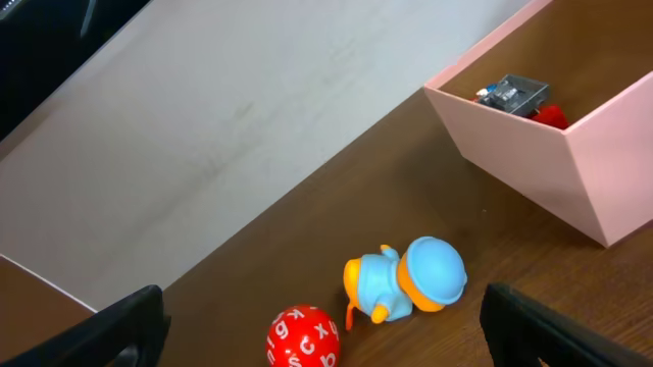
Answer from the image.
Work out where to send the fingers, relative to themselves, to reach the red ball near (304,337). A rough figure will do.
left 2 centimeters; down 15 centimeters; forward 11 centimeters
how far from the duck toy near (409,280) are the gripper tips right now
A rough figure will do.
18 centimeters
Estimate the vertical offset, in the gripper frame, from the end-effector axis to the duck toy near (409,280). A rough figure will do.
down 11 centimeters
